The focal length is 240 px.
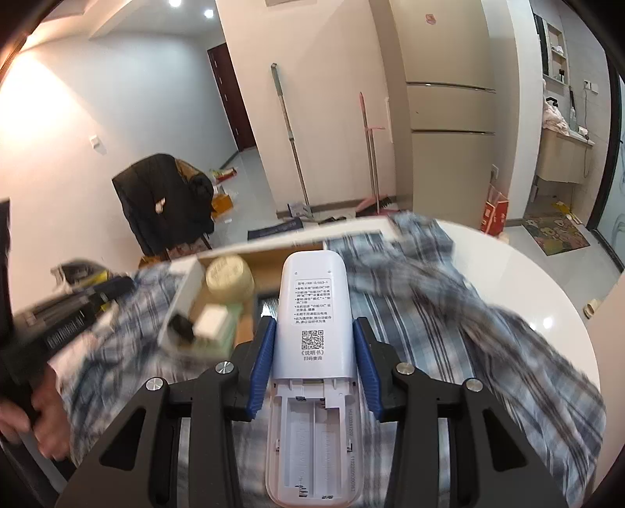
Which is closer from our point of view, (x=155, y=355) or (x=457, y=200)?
(x=155, y=355)

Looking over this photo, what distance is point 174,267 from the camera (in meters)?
0.480

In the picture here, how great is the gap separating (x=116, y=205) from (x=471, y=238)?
2.269 metres

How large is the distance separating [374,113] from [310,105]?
417mm

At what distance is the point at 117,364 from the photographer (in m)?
0.290

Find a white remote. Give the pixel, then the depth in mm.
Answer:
[313, 297], 122 mm

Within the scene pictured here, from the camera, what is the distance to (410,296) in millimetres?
296

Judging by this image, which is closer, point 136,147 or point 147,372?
point 147,372

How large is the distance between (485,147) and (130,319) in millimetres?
1599

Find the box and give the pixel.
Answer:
(180, 289)

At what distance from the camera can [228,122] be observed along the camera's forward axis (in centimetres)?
359.8

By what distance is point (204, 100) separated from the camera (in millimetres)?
2809

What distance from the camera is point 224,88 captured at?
317.2 centimetres

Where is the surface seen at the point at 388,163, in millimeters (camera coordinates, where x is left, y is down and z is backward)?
(-544, -688, -1530)

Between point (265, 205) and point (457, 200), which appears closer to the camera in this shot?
point (457, 200)

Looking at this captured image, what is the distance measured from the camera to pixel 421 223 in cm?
39.3

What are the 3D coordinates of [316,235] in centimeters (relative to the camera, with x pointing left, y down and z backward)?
(-1.0, -4.8, -45.9)

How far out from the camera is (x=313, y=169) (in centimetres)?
161.4

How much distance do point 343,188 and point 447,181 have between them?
783 mm

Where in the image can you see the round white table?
(539, 297)
